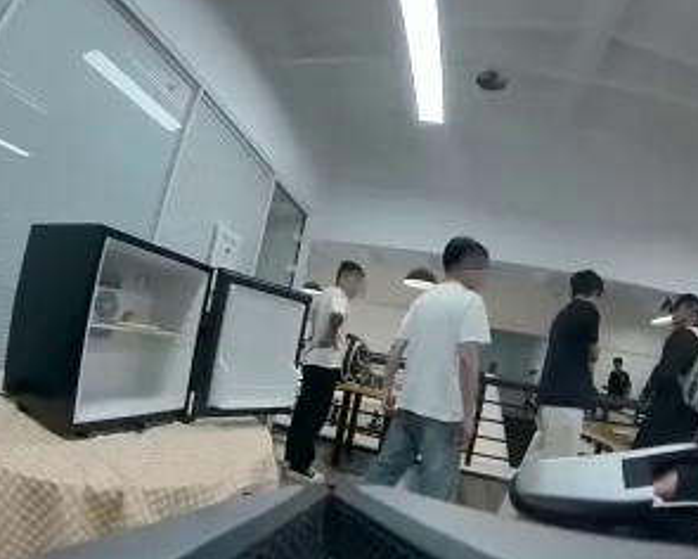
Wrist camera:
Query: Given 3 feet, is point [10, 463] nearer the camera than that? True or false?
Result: True.
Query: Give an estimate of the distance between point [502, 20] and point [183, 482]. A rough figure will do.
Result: 11 feet.
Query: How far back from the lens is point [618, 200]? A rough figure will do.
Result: 11 feet.
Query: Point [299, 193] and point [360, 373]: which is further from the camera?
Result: Point [299, 193].
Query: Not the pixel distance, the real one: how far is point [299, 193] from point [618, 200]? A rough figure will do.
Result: 11 feet.
